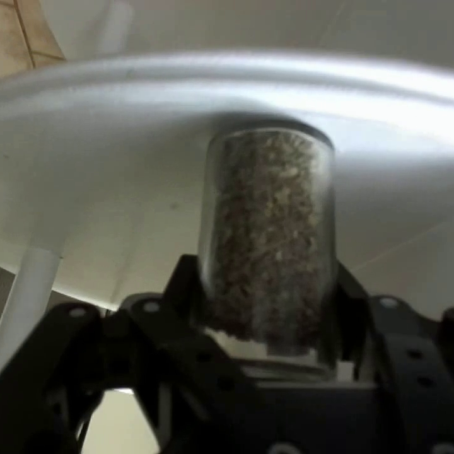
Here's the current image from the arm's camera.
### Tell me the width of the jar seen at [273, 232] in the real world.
1.7 inches

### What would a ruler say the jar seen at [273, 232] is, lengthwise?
2.9 inches

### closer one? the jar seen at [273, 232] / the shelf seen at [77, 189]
the jar

